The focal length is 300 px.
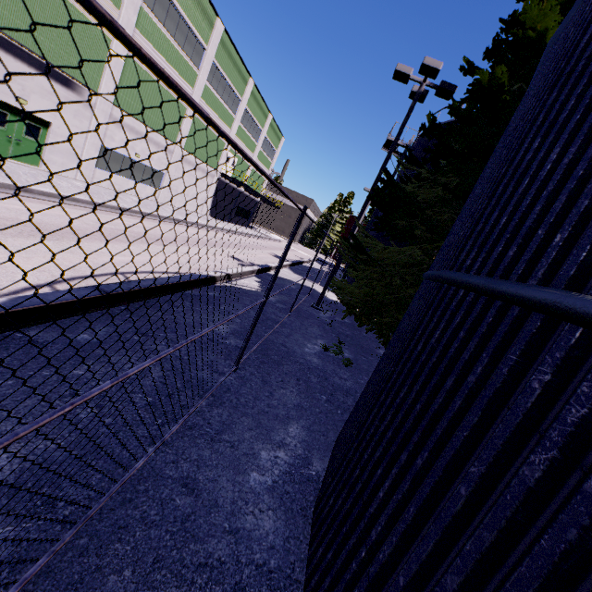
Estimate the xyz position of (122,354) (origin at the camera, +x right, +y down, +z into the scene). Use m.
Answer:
(-2.71, 0.92, 4.62)

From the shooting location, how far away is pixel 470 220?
2.94 metres

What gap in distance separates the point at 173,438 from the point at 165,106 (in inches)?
1024

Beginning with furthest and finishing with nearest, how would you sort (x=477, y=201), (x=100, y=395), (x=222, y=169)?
(x=222, y=169) > (x=100, y=395) > (x=477, y=201)

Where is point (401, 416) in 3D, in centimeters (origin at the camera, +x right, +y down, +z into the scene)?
(82, 93, 228)

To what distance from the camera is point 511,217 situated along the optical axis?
2.06 meters

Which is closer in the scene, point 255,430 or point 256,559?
point 256,559

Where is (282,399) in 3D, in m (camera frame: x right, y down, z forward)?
(-0.24, 1.82, 5.23)

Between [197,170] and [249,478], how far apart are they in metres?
31.5

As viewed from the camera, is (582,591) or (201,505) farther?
(201,505)

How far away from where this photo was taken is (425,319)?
107 inches

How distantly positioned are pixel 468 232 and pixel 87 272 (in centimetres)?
773

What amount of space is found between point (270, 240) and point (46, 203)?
34199mm

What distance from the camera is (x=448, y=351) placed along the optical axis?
6.73 ft

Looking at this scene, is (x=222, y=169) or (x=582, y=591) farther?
(x=222, y=169)

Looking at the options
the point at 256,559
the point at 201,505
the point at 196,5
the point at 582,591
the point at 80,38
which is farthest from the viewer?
the point at 196,5

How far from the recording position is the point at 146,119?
21219 mm

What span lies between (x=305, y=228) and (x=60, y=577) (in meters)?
80.1

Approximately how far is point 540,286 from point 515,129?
8.27 ft

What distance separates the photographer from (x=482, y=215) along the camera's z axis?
8.46ft

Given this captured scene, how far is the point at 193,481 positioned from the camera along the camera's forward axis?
10.1 ft

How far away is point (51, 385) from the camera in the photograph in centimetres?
354

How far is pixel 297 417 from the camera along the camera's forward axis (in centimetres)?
491
